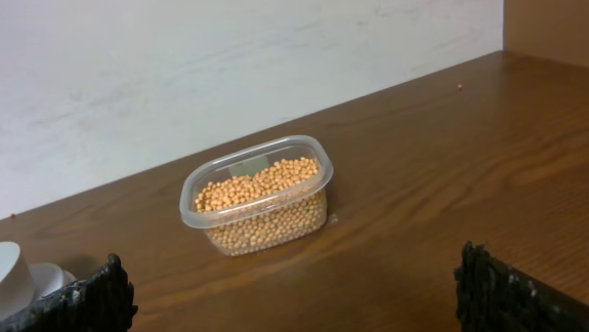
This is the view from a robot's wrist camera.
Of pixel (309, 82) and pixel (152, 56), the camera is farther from pixel (309, 82).
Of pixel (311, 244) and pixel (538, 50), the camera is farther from pixel (538, 50).
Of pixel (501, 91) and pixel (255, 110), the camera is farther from pixel (255, 110).
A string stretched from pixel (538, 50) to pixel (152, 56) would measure 66.1 centimeters.
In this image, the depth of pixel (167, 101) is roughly 56.7 centimeters.
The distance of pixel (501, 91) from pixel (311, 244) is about 39.9 centimeters.
